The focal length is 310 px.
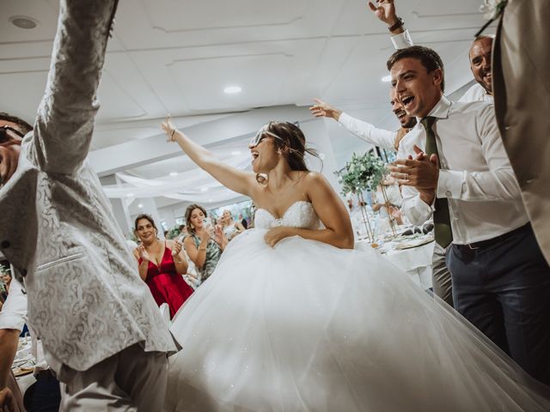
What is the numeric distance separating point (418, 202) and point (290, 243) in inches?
27.3

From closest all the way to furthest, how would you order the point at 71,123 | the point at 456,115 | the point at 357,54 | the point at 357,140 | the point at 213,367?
1. the point at 71,123
2. the point at 213,367
3. the point at 456,115
4. the point at 357,54
5. the point at 357,140

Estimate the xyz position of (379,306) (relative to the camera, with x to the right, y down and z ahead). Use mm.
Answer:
(404, 391, 1219)

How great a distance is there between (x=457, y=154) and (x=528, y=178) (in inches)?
33.5

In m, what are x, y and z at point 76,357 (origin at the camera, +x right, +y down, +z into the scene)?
(-0.53, 0.40, 0.84)

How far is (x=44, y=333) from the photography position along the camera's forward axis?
860 mm

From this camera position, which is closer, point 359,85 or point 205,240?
point 205,240

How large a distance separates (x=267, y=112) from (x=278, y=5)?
3037 mm

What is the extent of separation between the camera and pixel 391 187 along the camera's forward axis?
620cm

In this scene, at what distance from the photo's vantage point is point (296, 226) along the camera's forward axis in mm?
1781

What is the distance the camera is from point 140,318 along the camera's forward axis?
93 centimetres

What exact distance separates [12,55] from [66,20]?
12.7 ft

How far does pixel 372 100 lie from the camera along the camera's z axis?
760 cm

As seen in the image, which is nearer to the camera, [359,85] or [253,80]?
[253,80]

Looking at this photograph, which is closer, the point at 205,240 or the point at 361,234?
the point at 205,240

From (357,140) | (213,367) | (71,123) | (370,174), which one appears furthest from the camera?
(357,140)

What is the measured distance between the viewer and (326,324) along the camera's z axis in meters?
1.14

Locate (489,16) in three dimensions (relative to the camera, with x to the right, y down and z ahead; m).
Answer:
(0.47, -0.42, 0.69)

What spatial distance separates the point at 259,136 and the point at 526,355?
5.58 feet

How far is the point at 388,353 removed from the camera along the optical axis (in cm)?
110

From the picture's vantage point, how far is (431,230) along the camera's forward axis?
376cm

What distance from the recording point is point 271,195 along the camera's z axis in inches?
78.2

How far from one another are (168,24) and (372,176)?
307 cm
